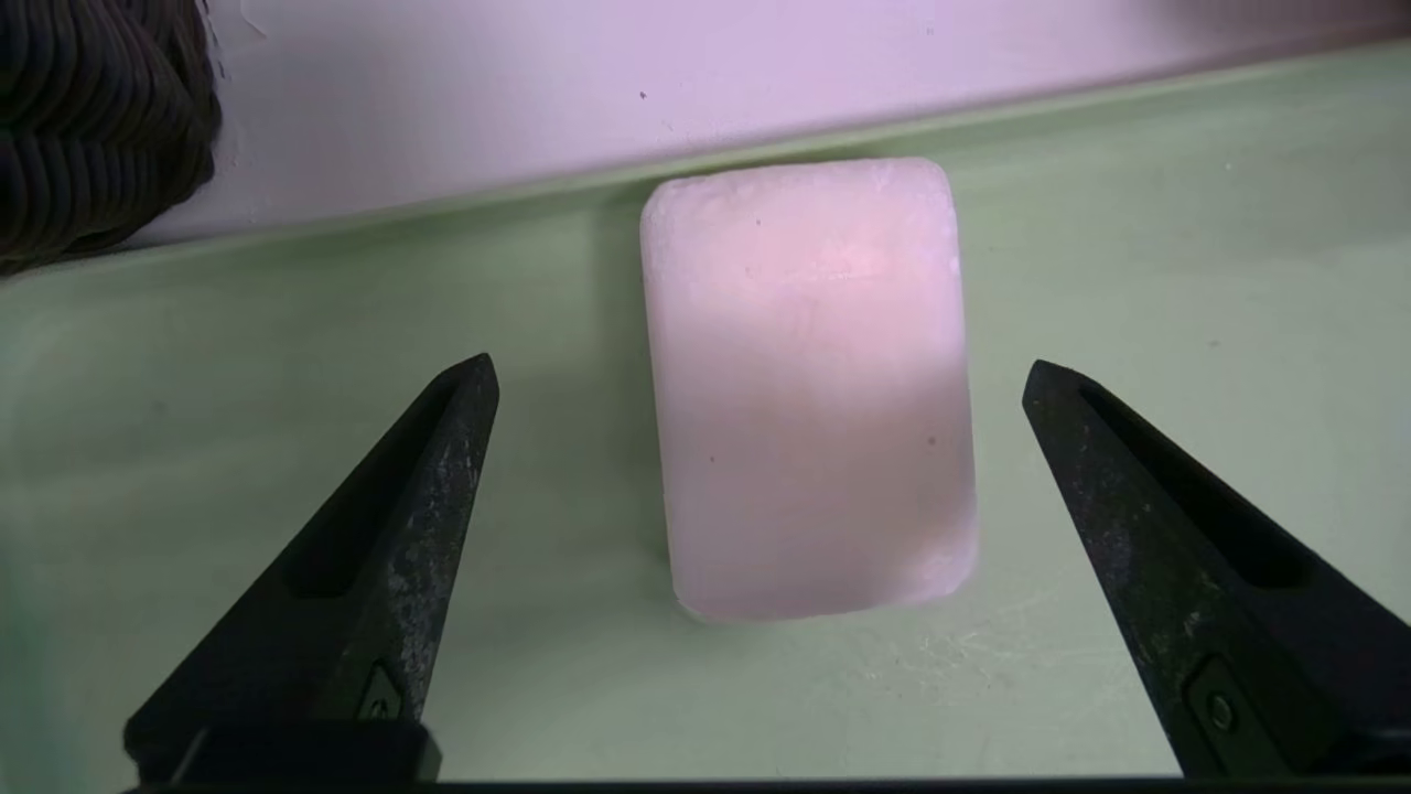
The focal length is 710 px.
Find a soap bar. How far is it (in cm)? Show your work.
Pixel: (809, 385)
Edges: (792, 164), (834, 613)
Apparent span = √((834 - 792)² + (613 - 164)²) = 451 px
Physical span ≈ 8.6 cm
Distance = focal length · physical span / apparent span = 710 · 8.6 / 451 = 13.5 cm
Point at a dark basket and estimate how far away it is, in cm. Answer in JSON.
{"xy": [100, 121], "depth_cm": 11.0}
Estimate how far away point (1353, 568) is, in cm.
17.0
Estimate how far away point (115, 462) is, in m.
0.155
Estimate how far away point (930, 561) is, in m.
0.136
